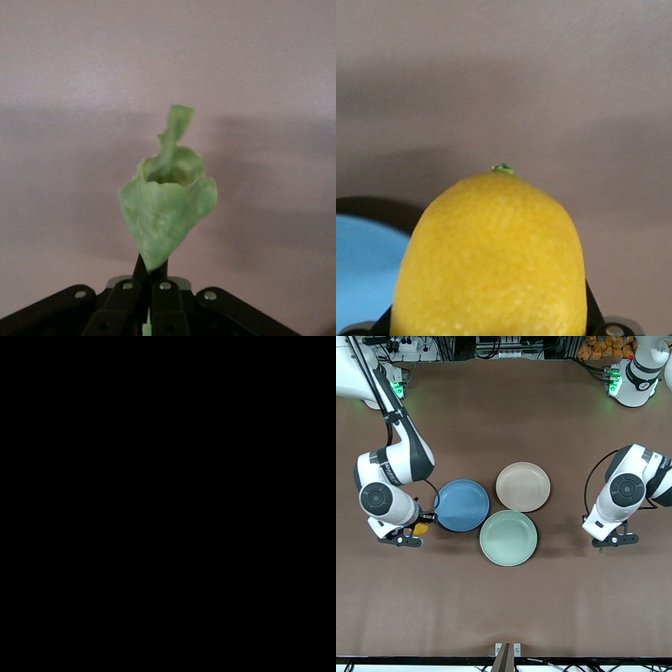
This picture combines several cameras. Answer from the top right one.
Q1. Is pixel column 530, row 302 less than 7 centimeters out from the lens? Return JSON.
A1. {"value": false}

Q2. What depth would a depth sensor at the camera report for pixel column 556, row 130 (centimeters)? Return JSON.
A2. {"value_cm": 23.9}

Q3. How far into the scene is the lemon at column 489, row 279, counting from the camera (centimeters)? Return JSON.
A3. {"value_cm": 9.5}

